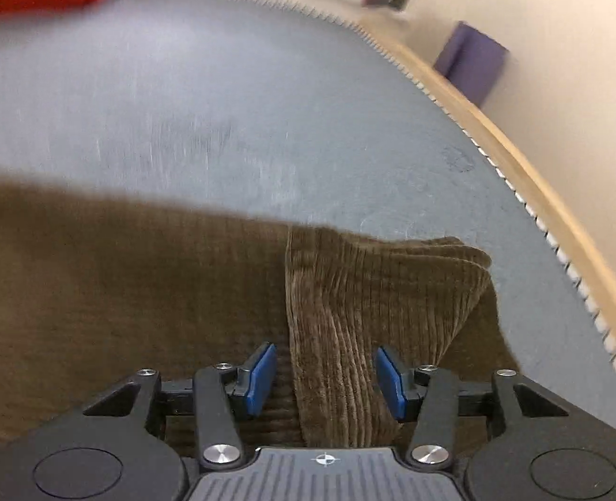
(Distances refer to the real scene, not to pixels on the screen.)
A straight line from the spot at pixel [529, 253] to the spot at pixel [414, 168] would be 193 mm long.
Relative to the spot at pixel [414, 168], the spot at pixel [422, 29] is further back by 795 mm.
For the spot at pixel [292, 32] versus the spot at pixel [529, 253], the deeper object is the spot at pixel [292, 32].
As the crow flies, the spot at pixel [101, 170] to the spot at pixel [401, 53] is 956 mm.
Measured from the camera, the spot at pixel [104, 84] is 353 mm away.
